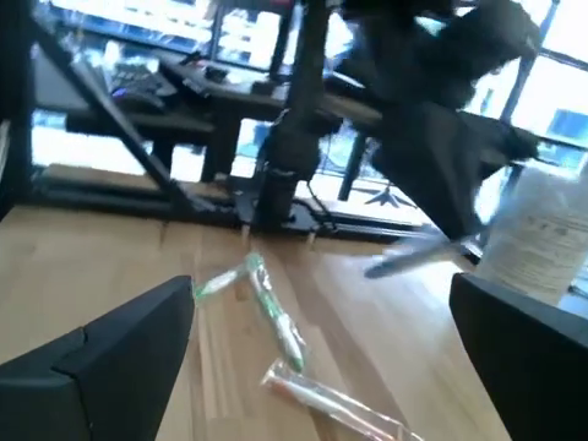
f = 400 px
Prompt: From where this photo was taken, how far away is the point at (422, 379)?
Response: 40.5 cm.

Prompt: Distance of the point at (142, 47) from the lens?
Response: 312.1 cm.

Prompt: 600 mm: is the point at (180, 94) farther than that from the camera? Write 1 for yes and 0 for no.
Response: 1

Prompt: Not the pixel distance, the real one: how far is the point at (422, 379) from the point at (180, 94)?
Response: 87.9 cm.

